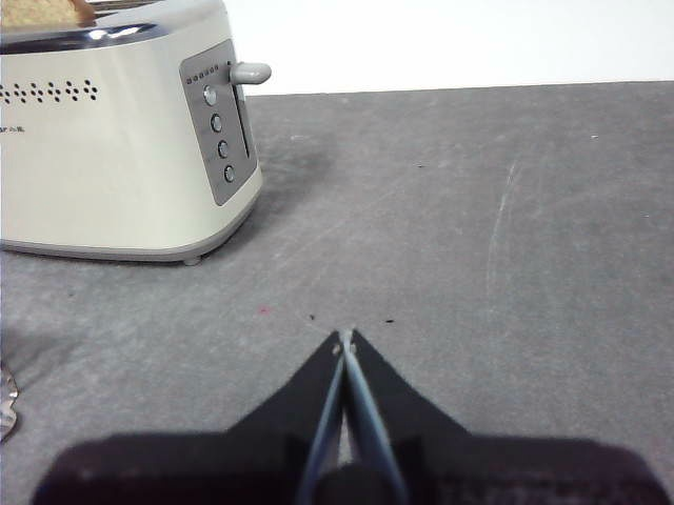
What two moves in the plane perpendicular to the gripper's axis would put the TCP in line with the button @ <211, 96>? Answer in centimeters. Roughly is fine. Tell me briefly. Go 10 cm to the left and 5 cm up.
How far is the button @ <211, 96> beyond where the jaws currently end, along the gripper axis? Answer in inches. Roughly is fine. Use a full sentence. Only counting the approach direction, the button @ <211, 96> is forward of the fingertip plane by 10 in.
